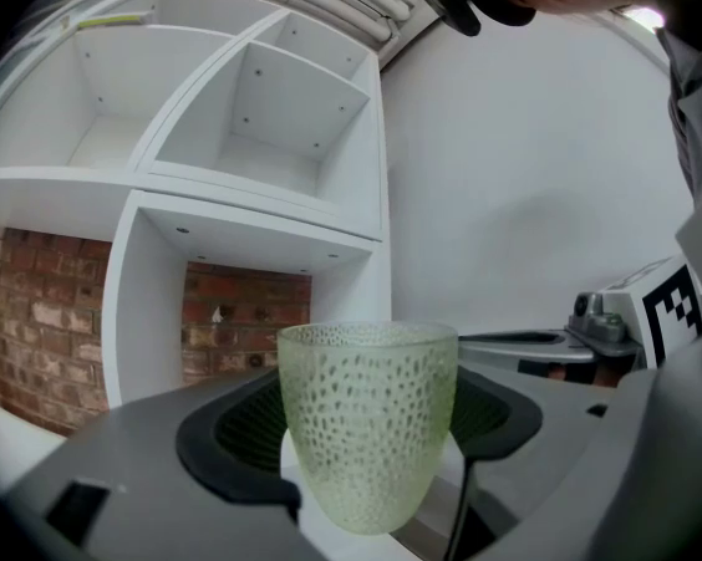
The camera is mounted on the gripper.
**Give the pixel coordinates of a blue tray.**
Can't see any blue tray.

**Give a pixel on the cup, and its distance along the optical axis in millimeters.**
366,421, 67 mm

